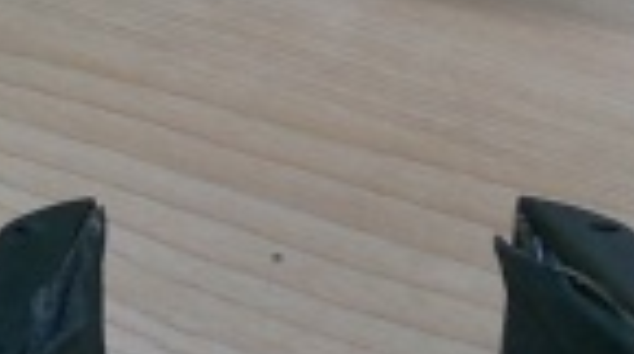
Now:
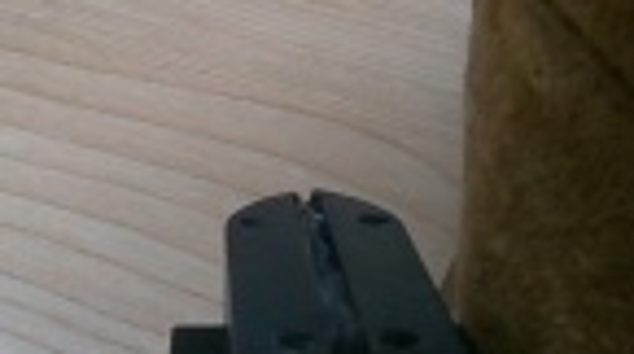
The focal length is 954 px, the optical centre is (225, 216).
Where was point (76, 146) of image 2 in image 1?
hidden
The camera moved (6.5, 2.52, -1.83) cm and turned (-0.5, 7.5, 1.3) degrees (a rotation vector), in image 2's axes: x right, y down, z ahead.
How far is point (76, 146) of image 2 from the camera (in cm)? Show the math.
Match in image 1: hidden, so can't triangulate
Estimated depth ≈ 20.0 cm
